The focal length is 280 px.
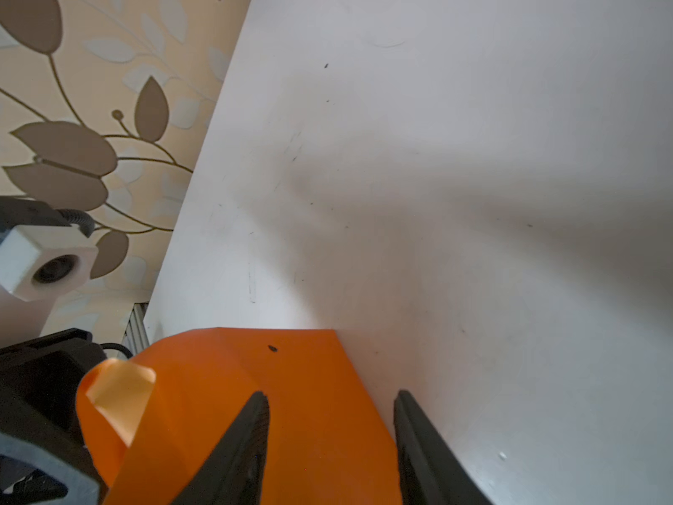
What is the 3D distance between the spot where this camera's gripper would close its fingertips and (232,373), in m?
0.08

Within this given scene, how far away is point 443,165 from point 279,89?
28.7 cm

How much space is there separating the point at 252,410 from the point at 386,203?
193 millimetres

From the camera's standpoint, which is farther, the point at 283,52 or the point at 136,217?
the point at 136,217

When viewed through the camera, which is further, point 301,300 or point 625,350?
point 301,300

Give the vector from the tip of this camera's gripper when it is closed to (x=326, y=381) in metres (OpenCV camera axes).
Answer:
(-0.004, 0.036, 0.103)

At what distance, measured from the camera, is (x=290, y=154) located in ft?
1.15

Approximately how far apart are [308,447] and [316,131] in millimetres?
283

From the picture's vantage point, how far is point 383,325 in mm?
226

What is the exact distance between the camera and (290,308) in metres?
0.30

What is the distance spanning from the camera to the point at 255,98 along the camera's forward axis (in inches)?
17.16

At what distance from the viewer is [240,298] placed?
37.0 cm

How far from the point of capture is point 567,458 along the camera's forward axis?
14.7 centimetres

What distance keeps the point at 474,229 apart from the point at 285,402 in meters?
0.16

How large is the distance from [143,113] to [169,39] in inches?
5.41

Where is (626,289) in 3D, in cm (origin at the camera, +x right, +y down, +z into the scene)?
(14.2, 1.7, 14.2)

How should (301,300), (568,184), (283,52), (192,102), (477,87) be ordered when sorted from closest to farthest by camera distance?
(568,184)
(477,87)
(301,300)
(283,52)
(192,102)

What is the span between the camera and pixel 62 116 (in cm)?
46.4

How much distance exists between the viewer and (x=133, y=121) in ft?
1.72

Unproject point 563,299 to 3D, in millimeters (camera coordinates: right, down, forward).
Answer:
(123, 24, 157)

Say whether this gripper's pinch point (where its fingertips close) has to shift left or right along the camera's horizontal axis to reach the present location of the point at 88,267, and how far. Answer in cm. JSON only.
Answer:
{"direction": "left", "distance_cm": 13.9}

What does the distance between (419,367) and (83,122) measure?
2.126ft

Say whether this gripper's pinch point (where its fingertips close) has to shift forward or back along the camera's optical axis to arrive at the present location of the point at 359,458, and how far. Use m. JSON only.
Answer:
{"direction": "forward", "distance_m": 0.073}

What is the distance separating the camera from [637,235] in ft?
0.47

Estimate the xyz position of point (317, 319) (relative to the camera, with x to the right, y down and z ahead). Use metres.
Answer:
(-0.018, 0.060, 0.274)

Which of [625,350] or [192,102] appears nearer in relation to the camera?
[625,350]

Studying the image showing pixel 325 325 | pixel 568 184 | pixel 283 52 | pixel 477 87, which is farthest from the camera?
pixel 283 52
